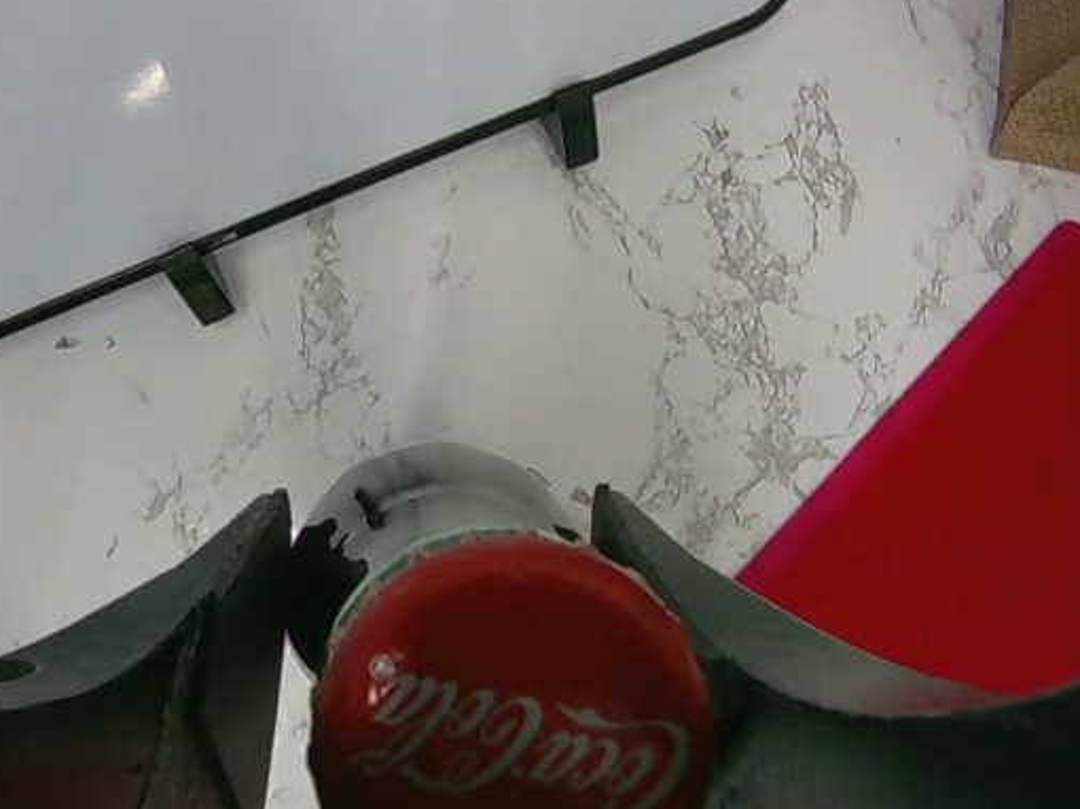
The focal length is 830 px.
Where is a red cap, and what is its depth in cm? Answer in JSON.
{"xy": [511, 704], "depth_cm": 7.5}
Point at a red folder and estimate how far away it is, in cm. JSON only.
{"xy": [958, 545], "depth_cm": 30.2}
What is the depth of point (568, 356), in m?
0.306
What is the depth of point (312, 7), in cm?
24.1
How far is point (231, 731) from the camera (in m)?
0.103
